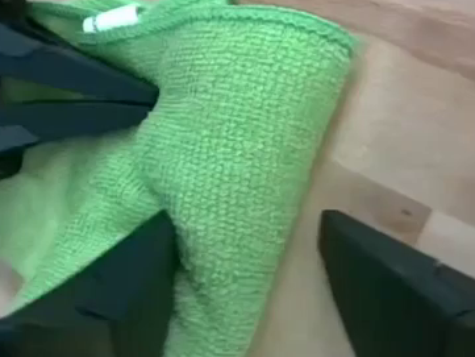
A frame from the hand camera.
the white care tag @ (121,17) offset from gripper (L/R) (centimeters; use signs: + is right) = -4
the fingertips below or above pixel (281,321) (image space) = above
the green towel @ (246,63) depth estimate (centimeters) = 10
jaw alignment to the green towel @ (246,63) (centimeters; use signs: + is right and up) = +0, +4
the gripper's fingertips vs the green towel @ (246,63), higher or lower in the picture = lower
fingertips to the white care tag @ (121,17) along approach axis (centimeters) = 6
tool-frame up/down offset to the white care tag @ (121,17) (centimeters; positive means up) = +5
